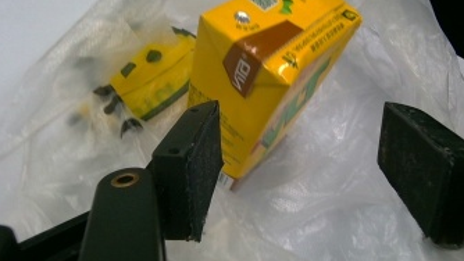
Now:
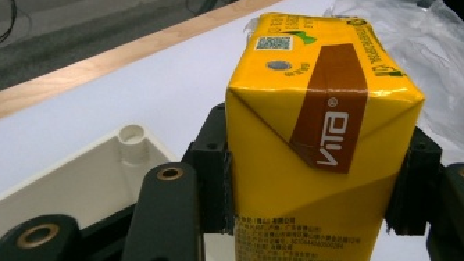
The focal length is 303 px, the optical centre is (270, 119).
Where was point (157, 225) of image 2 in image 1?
on the gripper
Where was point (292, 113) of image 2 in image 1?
moved
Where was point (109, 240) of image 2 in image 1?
on the gripper
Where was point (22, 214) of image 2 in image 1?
out of view
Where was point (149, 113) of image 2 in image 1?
out of view
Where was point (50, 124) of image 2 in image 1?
out of view
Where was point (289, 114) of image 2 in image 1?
moved
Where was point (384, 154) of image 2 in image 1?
moved
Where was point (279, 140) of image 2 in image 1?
moved
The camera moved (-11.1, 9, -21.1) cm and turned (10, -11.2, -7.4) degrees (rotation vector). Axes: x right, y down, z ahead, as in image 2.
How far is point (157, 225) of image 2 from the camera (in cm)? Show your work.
Same point in image 1: it moves with the camera, so can't triangulate
Depth: about 5.7 cm
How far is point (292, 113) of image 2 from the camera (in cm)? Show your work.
Same point in image 1: it moved, so can't triangulate
Depth: about 6.8 cm
